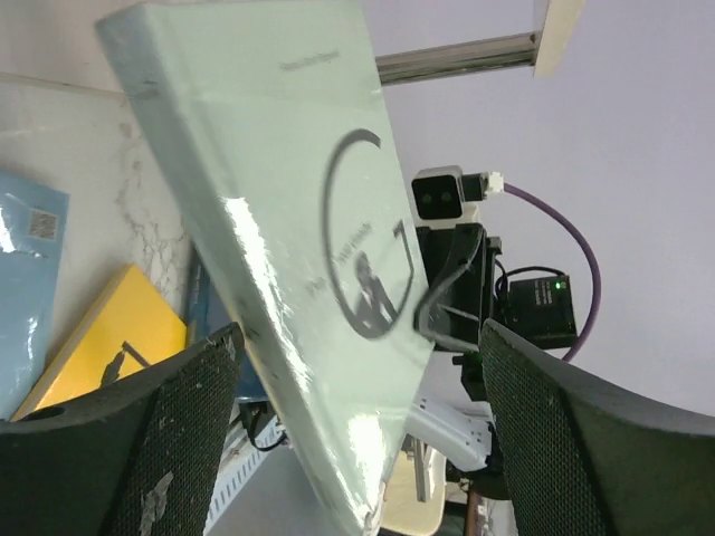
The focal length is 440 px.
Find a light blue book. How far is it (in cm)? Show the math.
Location: (34, 209)
Edges: (34, 183), (34, 383)
Apparent size = 383 - 183 = 200 px
Real size: about 13.5 cm
Depth = focal length * real size / apparent size = 440 * 13.5 / 200 = 29.7 cm
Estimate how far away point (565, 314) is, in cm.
37.6
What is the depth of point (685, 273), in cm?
69.6
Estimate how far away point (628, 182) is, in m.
0.681
